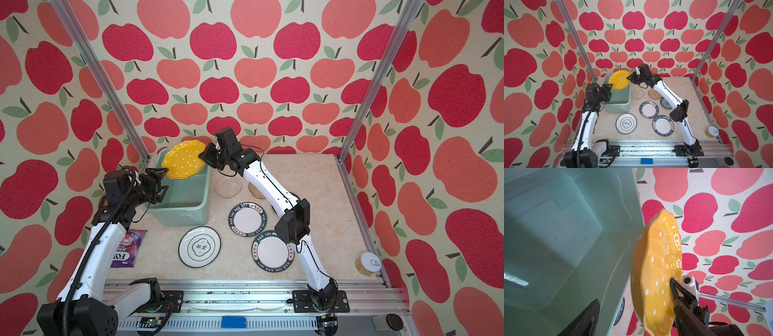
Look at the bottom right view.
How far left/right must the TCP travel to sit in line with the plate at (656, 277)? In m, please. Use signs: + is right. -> 0.036
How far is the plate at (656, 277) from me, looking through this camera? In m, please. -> 0.161
